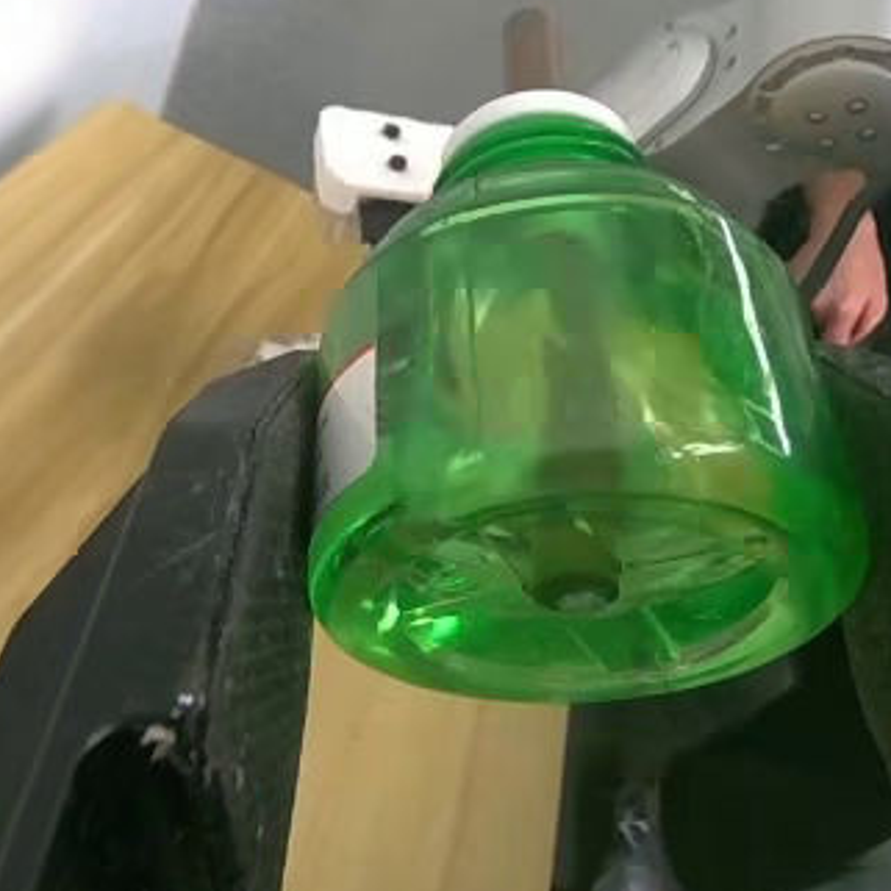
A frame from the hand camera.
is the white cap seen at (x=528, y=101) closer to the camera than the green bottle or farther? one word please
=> farther
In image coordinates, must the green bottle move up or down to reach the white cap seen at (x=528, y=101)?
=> up
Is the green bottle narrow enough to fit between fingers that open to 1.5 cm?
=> nope
